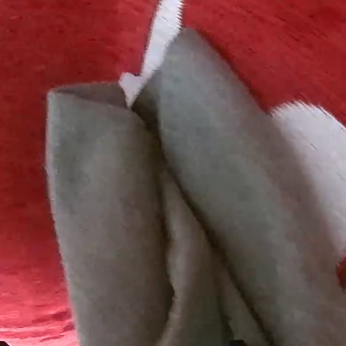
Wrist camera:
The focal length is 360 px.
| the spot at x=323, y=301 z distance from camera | 3.6 inches. |
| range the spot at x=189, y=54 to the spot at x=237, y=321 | 3.6 inches. |
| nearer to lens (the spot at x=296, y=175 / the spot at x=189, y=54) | The spot at x=296, y=175. |
